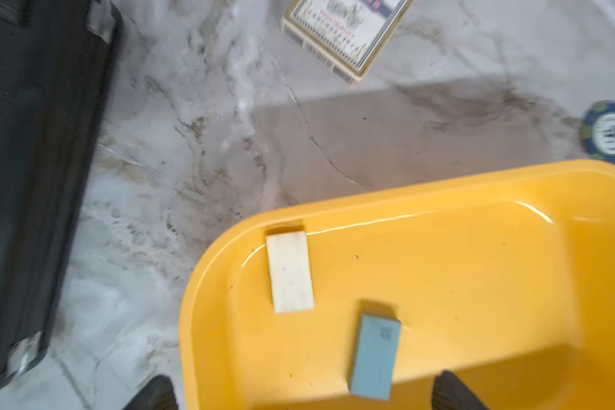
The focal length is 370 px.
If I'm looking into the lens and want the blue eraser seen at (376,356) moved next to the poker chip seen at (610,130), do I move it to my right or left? left
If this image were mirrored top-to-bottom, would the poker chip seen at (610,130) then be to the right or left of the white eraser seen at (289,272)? right
